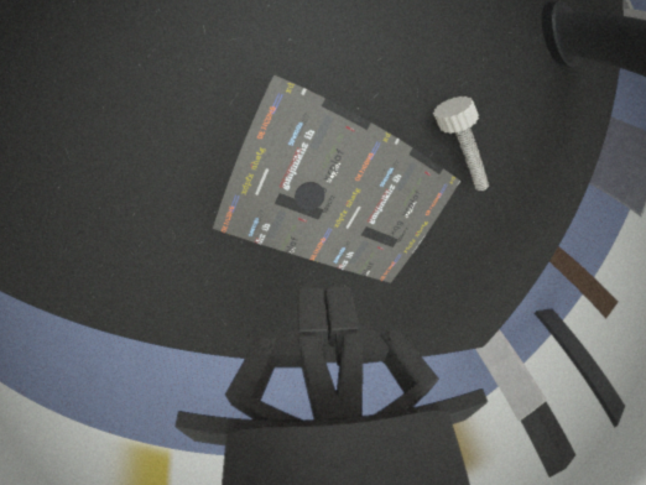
How far from the coin near (x=310, y=196) is the bolt near (x=458, y=120)?
Answer: 13.8 cm
How far is the spot at pixel (x=413, y=165) from me, looking through this camera?
Answer: 20.5 cm
I'm trying to tell which is farther from the camera, the bolt near (x=458, y=120) or the spot at pixel (x=396, y=296).
Answer: the spot at pixel (x=396, y=296)
what depth is the book near (x=353, y=180) at
Answer: 20.2 cm
Quick one: depth of the spot at pixel (x=535, y=270)?
Answer: 39.9 cm
